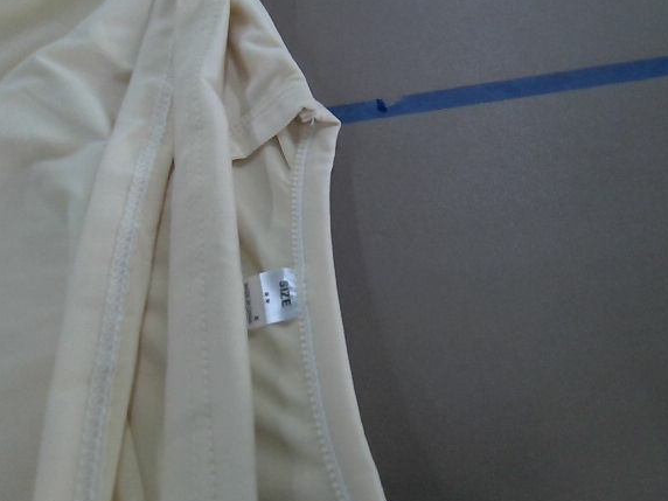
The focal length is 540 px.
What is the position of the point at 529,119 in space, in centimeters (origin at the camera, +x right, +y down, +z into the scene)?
(8.2, -5.5, 22.7)

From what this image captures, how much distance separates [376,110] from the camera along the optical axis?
238mm

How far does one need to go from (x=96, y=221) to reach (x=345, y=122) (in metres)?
0.111

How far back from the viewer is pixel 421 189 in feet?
0.724

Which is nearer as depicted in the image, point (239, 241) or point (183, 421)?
point (183, 421)

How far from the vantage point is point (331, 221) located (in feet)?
0.721

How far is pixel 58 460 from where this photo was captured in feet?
0.562

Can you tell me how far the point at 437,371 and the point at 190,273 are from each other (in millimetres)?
96

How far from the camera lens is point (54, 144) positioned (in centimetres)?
23.7

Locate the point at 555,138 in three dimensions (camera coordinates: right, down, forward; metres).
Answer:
(0.091, -0.046, 0.223)

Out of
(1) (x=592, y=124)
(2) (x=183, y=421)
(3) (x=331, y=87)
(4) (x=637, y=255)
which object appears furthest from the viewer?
(3) (x=331, y=87)

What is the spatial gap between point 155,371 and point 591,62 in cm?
22.0

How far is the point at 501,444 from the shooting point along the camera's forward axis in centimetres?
18.1

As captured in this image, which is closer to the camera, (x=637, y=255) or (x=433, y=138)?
(x=637, y=255)

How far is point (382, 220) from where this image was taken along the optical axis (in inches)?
8.56

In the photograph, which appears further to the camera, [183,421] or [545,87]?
[545,87]

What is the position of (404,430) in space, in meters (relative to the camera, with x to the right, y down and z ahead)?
(0.024, 0.062, 0.186)

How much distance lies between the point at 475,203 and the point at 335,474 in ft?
0.378

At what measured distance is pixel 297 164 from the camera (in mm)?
220

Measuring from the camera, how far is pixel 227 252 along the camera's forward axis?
198 mm

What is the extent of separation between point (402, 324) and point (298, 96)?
0.103 meters

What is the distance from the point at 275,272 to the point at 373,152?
69 millimetres

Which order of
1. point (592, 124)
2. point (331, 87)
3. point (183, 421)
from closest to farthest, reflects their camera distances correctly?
point (183, 421) < point (592, 124) < point (331, 87)
